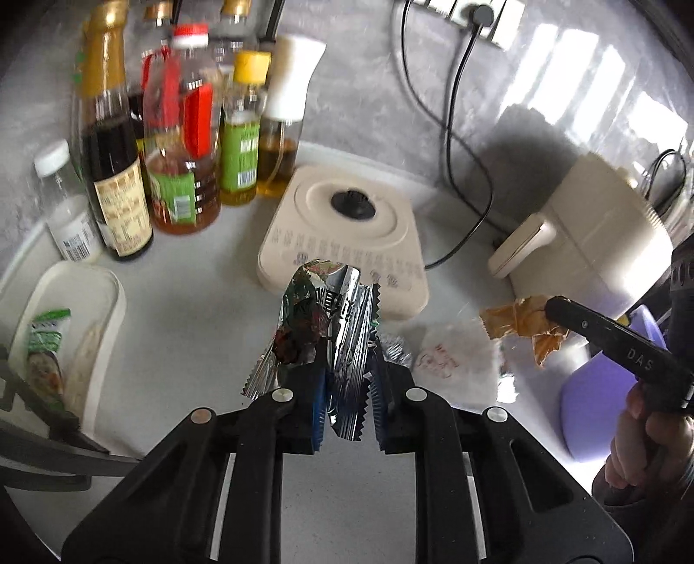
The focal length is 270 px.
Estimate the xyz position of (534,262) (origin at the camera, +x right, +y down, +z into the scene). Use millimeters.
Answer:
(273, -23, 318)

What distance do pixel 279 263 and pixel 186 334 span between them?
104 millimetres

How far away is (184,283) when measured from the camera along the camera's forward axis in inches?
8.66

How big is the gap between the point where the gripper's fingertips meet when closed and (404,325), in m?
0.147

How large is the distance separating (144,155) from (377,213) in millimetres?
279

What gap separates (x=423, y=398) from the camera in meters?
0.072

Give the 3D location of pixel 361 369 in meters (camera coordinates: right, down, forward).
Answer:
(0.006, 0.039, 0.110)

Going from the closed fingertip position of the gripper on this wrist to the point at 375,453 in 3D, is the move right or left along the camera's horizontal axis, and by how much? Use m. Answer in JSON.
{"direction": "right", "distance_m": 0.023}

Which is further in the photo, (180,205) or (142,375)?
(180,205)

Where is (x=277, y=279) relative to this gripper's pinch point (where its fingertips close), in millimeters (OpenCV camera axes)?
(-58, -34, 92)

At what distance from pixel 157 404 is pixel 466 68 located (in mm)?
490

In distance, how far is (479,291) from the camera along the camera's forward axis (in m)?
0.336

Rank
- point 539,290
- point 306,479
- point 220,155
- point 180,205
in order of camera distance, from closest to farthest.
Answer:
point 306,479 < point 180,205 < point 220,155 < point 539,290

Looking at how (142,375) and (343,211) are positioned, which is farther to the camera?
(343,211)

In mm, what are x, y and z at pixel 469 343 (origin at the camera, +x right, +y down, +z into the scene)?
(112, 59, 221)

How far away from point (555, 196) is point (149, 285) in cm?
52.8

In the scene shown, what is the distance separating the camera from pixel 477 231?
0.423 metres

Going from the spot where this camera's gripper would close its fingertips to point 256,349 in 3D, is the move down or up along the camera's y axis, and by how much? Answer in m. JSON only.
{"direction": "down", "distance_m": 0.023}

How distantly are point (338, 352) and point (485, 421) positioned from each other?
66mm

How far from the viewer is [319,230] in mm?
278

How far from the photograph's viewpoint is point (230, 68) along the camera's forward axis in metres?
0.183

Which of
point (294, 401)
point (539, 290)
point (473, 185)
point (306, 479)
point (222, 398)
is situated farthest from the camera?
point (473, 185)

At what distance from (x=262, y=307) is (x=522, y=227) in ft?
1.079

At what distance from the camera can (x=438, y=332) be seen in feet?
0.804

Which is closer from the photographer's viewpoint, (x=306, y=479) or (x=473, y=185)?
(x=306, y=479)

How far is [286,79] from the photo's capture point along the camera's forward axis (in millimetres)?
223

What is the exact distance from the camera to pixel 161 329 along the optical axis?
0.186 m
